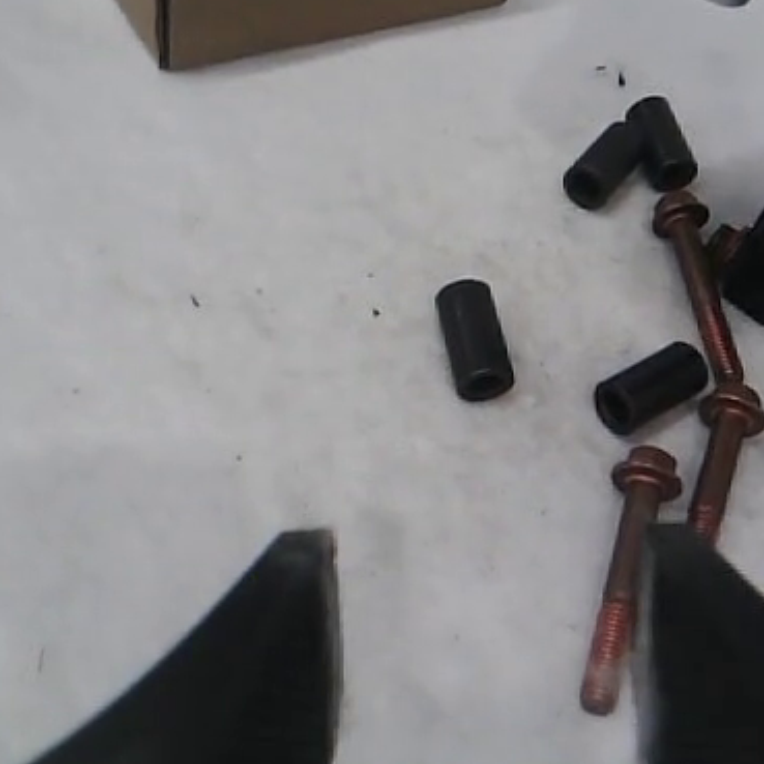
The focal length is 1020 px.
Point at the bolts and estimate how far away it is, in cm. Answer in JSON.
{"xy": [624, 547], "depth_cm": 27.4}
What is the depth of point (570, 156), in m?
0.376
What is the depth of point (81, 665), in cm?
22.8
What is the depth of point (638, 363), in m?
0.310
